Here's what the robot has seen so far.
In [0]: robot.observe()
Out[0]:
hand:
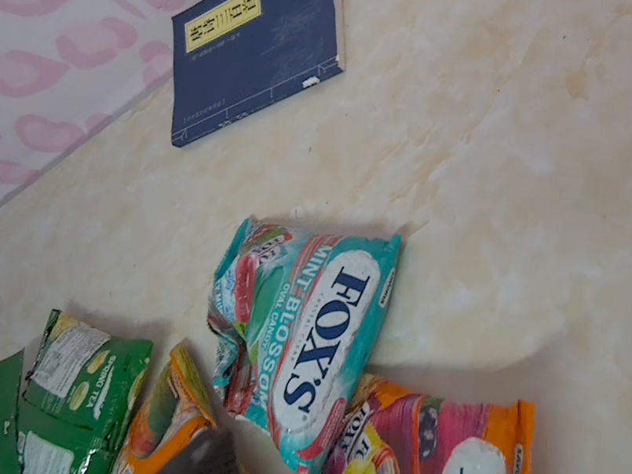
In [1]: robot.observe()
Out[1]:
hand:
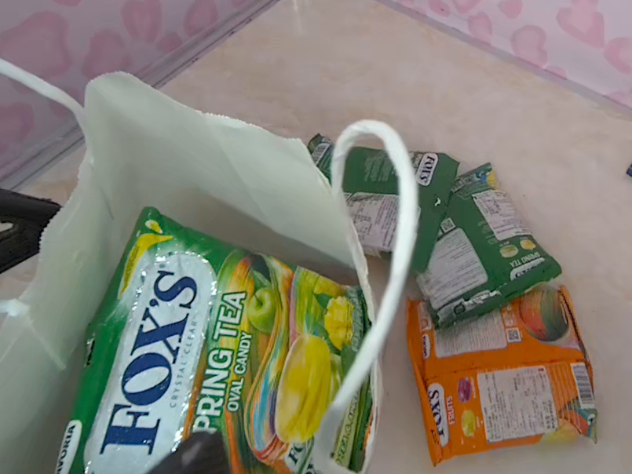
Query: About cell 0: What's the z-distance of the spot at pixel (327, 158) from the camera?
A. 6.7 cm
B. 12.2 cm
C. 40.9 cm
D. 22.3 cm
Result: C
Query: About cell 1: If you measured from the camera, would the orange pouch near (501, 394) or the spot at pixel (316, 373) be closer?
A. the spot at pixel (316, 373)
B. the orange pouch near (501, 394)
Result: A
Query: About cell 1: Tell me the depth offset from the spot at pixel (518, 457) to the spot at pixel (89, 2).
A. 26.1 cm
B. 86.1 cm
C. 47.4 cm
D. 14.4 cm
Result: A
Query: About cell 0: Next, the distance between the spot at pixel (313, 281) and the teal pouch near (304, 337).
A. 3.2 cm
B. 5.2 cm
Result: A
